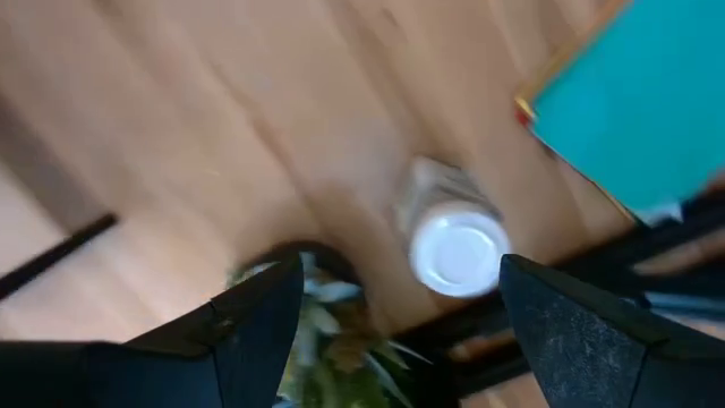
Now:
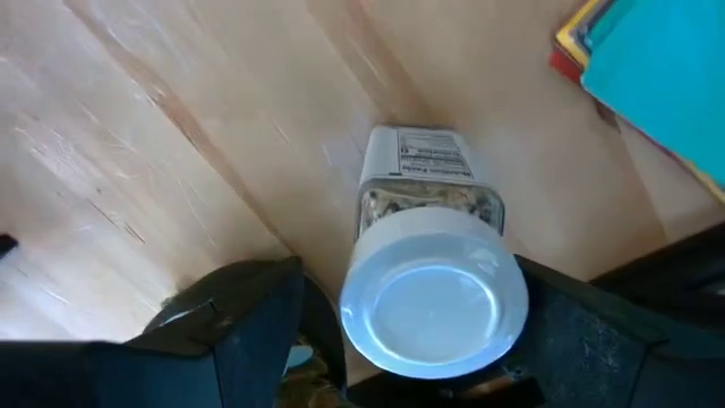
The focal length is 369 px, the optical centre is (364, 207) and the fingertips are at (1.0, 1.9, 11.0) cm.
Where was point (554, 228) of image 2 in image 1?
[520, 230]
